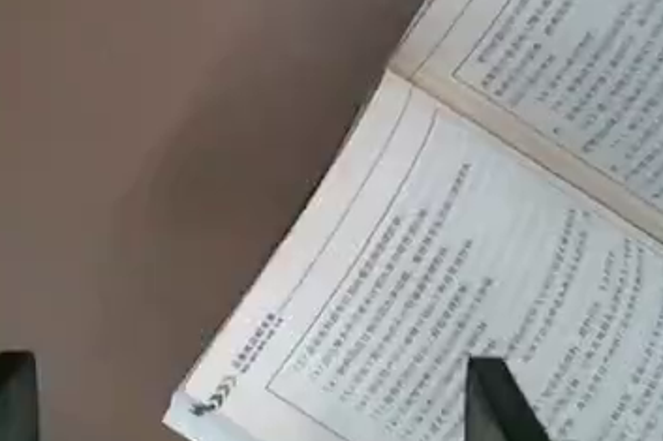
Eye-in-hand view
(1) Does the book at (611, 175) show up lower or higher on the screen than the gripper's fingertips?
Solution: higher
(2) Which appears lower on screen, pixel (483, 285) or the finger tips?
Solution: the finger tips
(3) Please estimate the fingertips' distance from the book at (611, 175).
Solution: about 7.4 inches
